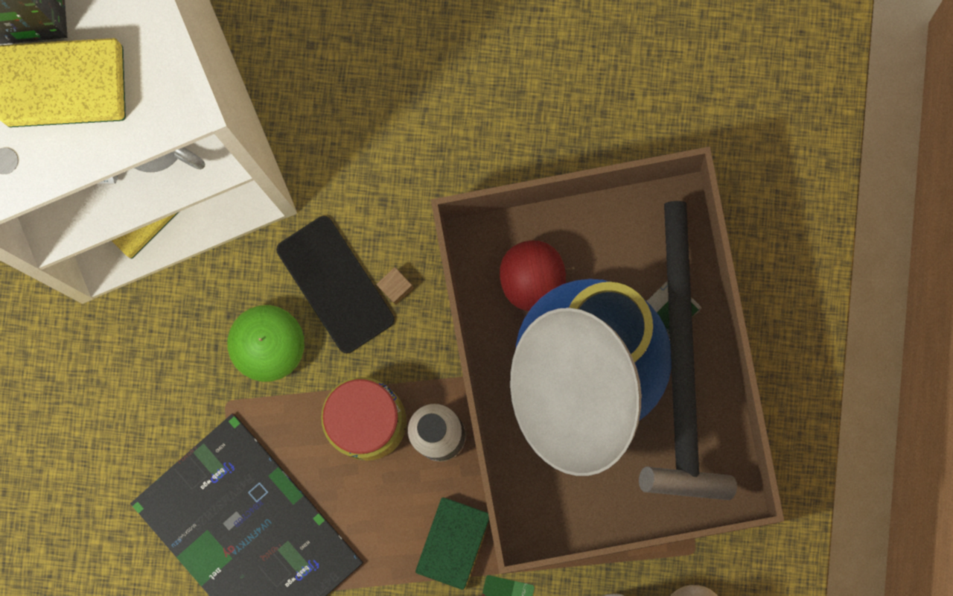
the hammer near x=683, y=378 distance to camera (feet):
8.5
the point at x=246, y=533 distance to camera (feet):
8.7
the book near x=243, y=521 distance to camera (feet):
8.7
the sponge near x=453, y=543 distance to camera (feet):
8.7
